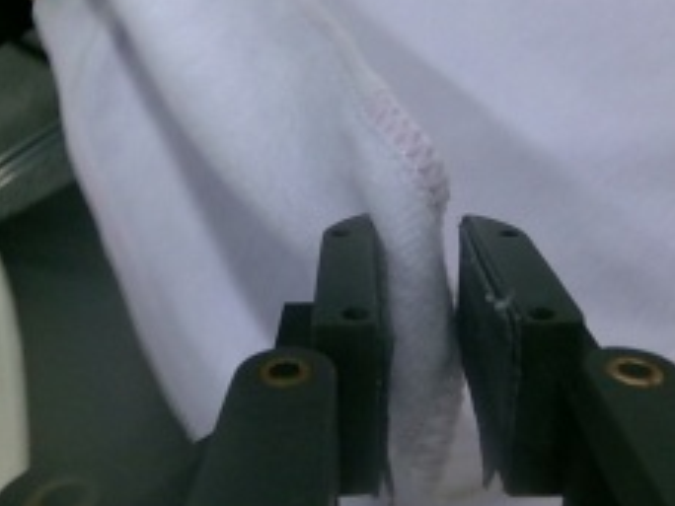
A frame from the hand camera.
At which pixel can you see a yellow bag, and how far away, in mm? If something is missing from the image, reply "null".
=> null
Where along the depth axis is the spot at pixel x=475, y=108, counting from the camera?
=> 220 mm.
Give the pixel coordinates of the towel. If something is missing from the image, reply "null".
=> x=658, y=39
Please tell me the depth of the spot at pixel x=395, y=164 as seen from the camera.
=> 115 mm.
